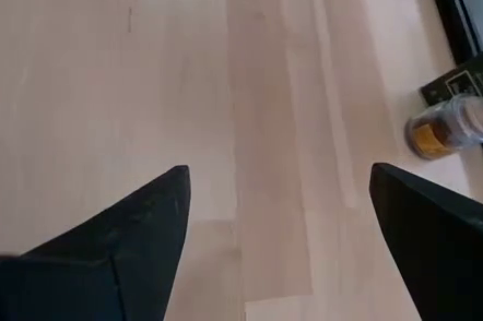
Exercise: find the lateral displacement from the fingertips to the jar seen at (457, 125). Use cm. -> I'd say 14.6 cm to the right.
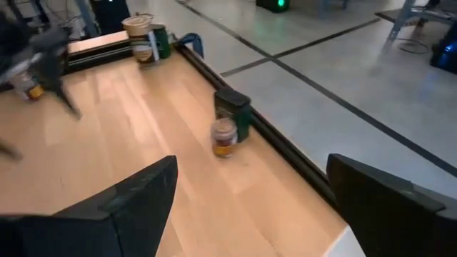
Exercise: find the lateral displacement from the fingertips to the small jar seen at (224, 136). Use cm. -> I'd say 1.6 cm to the left.
